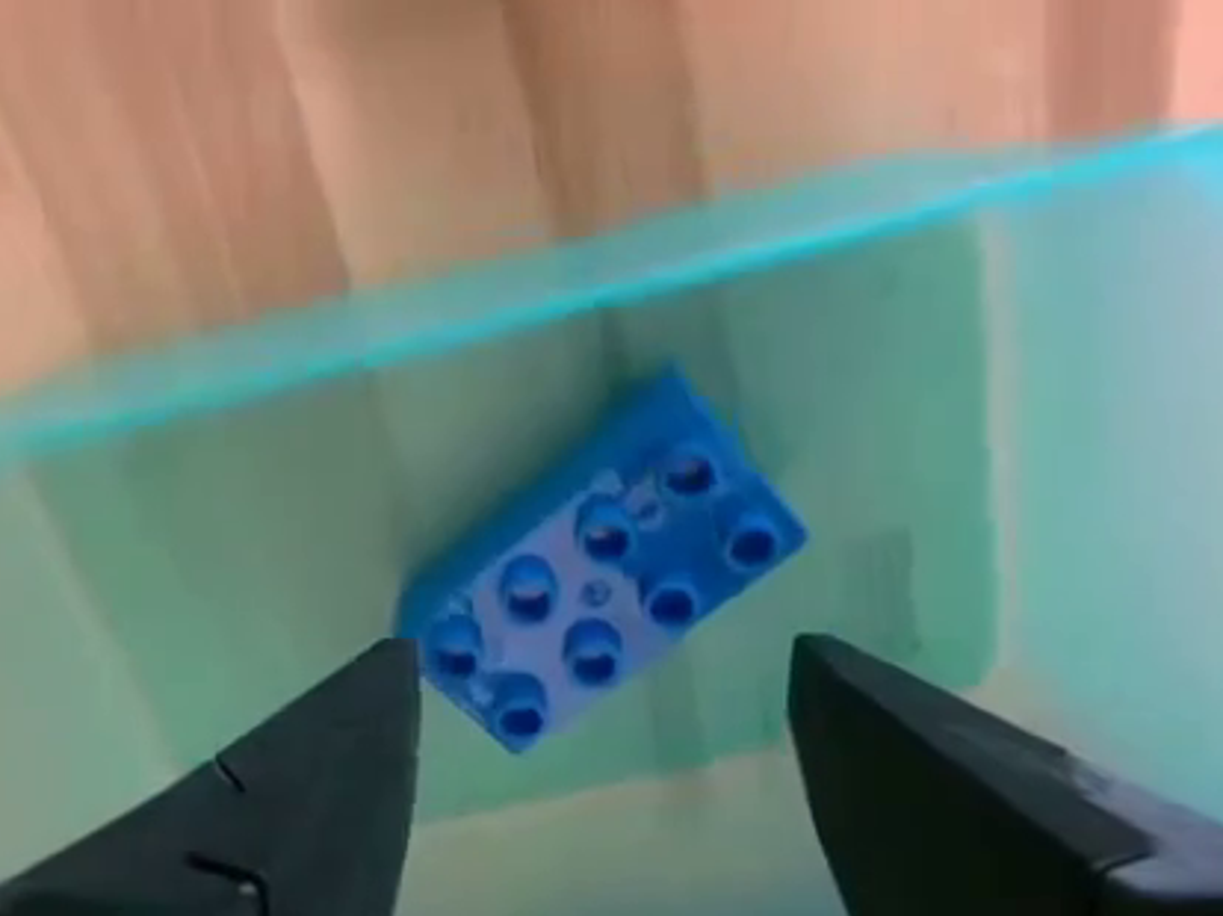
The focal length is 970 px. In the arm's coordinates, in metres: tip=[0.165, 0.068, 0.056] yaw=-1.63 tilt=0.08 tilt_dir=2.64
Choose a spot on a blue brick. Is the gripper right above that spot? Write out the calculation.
Blue brick: pixel (604, 601)
Spot straight below the gripper: (617, 523)
Gap right in the picture ~ -0.002 m
Gap up in the picture ~ -0.014 m
Picture right, in the arm's axes = (cos(yaw), sin(yaw)) = (cos(-1.63), sin(-1.63)) = (-0.059, -0.998)
Picture up, in the arm's axes = (-sin(yaw), cos(yaw)) = (0.998, -0.059)
Move = gap right * picture right + gap up * picture up = -0.002 * (-0.059, -0.998) + (-0.014) * (0.998, -0.059) = (-0.014, 0.003) m
Goal = tip + move = (0.165, 0.068) + (-0.014, 0.003) = (0.151, 0.071) m
Length of the move = sqrt((-0.014)**2 + 0.003**2) = 0.014 m
Lined up (within 0.02 m)? 0.014 < 0.02, so yes
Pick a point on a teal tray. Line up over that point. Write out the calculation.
Teal tray: pixel (1135, 477)
Spot straight below the gripper: (617, 523)
Gap right in the picture ~ 0.095 m
Gap up in the picture ~ -0.002 m
Picture right, in the arm's axes = (cos(yaw), sin(yaw)) = (cos(-1.63), sin(-1.63)) = (-0.059, -0.998)
Picture up, in the arm's axes = (-sin(yaw), cos(yaw)) = (0.998, -0.059)
Move = gap right * picture right + gap up * picture up = 0.095 * (-0.059, -0.998) + (-0.002) * (0.998, -0.059) = (-0.008, -0.095) m
Goal = tip + move = (0.165, 0.068) + (-0.008, -0.095) = (0.157, -0.027) m
Length of the move = sqrt((-0.008)**2 + (-0.095)**2) = 0.095 m
Lined up already (within 0.02 m)? 0.095 >= 0.02, so no
